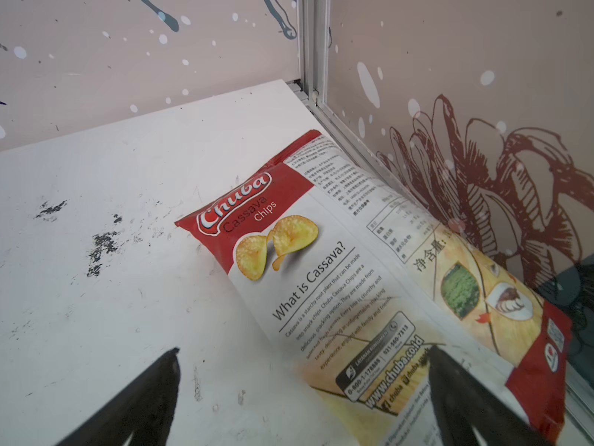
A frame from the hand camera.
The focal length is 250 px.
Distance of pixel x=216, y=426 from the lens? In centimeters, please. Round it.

Approximately 17 centimeters

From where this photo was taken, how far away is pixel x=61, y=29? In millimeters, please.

Approximately 308 millimeters

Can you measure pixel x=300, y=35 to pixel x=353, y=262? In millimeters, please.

Approximately 377 millimeters

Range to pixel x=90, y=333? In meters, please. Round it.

Approximately 0.20 meters

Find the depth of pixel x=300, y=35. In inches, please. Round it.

Approximately 16 inches

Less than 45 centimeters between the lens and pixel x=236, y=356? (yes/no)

Yes

